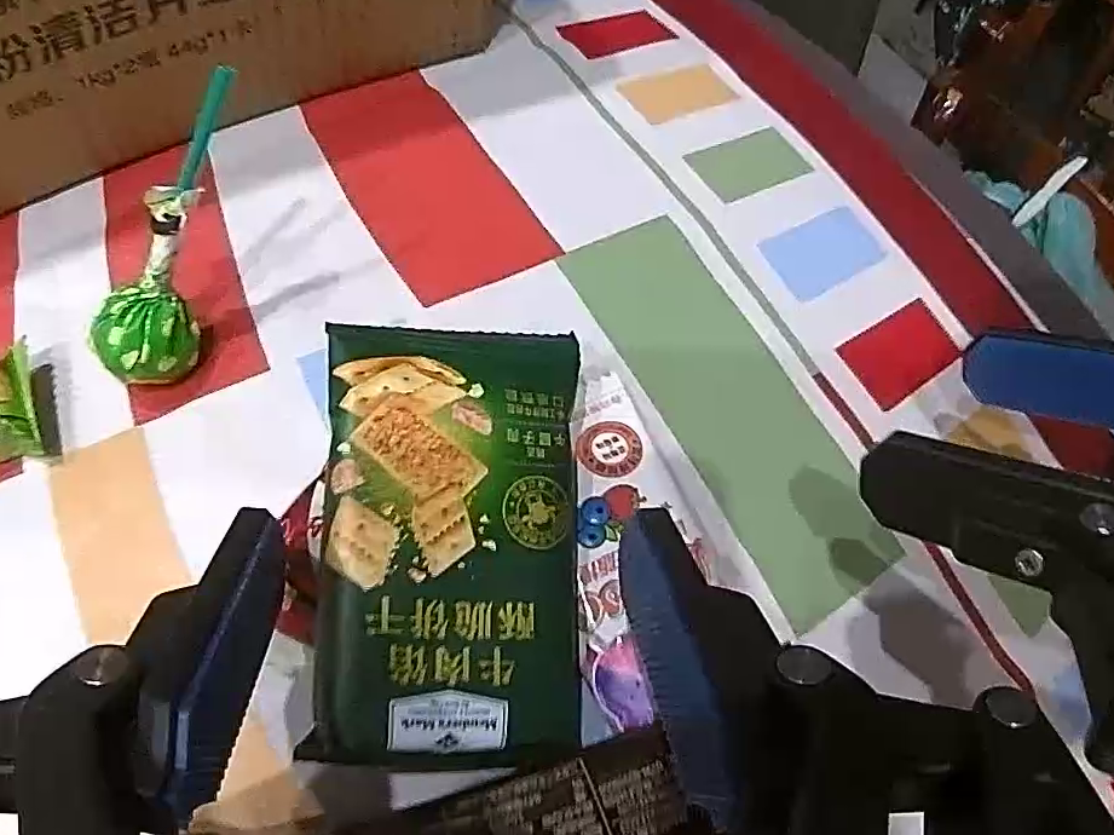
**Which edge should a side-to-side scan start from, left or right, if the green lollipop is meant to come ahead of the green cracker packet at (449, 633)?
[1] right [2] left**
[2]

**If the green lollipop drifted to the left in the image and the green cracker packet at (449, 633) didn't move, would the two get closer horizontally?
[1] no [2] yes**
[1]

**Going from the bottom of the image toward the top, which do you get to later: the green cracker packet at (449, 633) or the green lollipop?
[1] the green lollipop [2] the green cracker packet**
[1]

**Plotting raw top-origin pixel (x, y) centers on a standard y-up chart, which point sits nearer the chart's top, the green lollipop or the green cracker packet at (449, 633)?
[1] the green cracker packet [2] the green lollipop**
[1]

